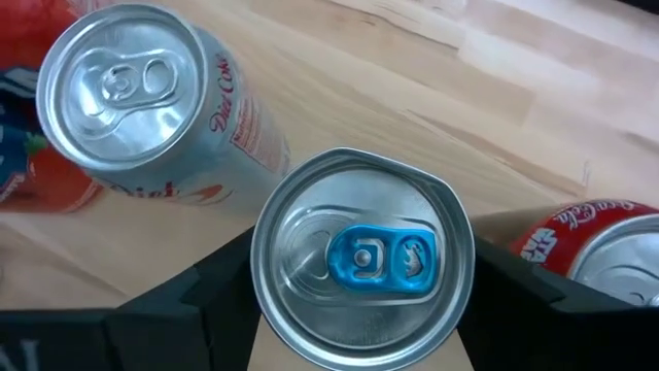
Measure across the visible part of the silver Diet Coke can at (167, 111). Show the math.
True span ≈ 5.7 cm
Opposite edges: (116, 189), (216, 39)
Span in the image = √((216 − 116)² + (189 − 39)²) = 180 px
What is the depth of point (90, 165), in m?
0.097
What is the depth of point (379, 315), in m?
0.076
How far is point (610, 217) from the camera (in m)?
0.090
